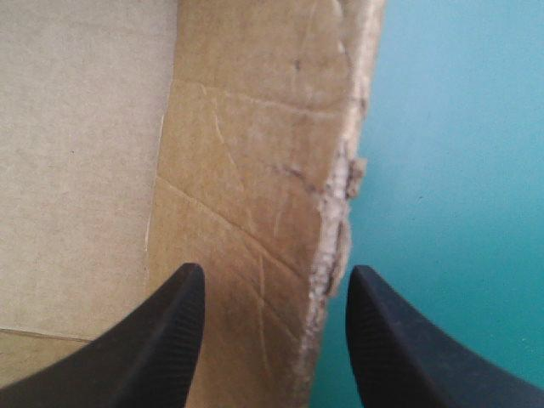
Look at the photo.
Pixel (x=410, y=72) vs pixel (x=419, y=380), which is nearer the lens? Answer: pixel (x=419, y=380)
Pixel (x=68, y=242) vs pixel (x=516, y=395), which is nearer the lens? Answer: pixel (x=516, y=395)
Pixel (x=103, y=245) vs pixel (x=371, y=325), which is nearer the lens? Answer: pixel (x=371, y=325)
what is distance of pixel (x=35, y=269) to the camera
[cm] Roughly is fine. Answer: 20
